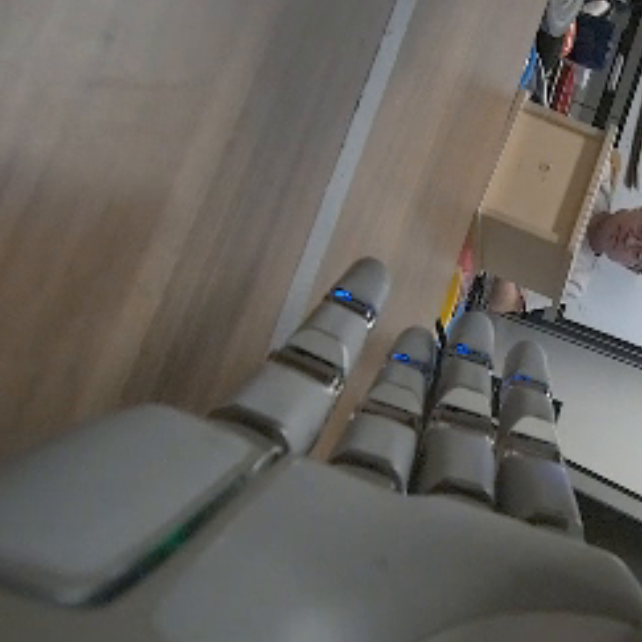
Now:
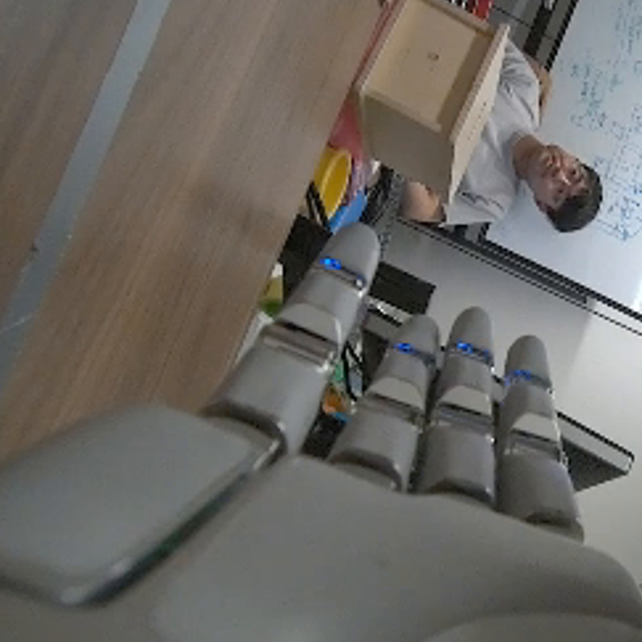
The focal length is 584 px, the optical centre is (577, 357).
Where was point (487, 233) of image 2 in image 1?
[565, 312]
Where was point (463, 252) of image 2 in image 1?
[541, 332]
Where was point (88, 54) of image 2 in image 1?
[283, 257]
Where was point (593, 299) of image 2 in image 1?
out of view
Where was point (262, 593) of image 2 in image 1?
on the gripper
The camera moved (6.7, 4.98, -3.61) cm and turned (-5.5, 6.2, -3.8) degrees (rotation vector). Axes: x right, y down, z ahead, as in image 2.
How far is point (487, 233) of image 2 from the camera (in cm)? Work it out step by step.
In image 1: (565, 312)
Lens distortion: small, but non-square pixels can throw off triangulation
Estimated depth ≈ 202.1 cm
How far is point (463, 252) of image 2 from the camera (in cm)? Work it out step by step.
In image 1: (541, 332)
Lens distortion: small, but non-square pixels can throw off triangulation
Estimated depth ≈ 215.4 cm
